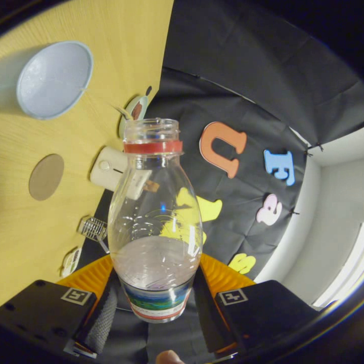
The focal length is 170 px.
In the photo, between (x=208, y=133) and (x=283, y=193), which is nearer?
(x=208, y=133)

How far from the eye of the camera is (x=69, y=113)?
27.0 centimetres

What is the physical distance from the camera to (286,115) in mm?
976

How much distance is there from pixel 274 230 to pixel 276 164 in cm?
59.0

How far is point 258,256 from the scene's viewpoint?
1120 millimetres

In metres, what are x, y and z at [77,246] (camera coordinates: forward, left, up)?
(0.592, 0.470, -0.340)

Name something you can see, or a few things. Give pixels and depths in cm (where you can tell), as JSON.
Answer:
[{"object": "cup", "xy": [54, 79]}, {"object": "coaster", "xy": [46, 177], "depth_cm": 28.1}, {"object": "clear bottle", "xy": [155, 212]}]

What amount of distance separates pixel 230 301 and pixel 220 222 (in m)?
0.964

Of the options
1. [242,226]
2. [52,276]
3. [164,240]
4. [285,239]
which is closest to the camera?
[164,240]

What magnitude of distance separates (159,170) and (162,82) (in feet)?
3.393

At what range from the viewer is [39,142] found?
221 mm

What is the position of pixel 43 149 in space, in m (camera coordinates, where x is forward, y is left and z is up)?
(0.241, 0.272, 0.081)

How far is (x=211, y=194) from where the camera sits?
945 mm

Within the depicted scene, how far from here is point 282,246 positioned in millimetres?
1289

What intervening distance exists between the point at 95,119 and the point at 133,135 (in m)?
0.415

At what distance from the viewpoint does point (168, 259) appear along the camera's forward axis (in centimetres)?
8.8

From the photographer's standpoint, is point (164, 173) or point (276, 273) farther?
point (276, 273)

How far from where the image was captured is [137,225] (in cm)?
8.7
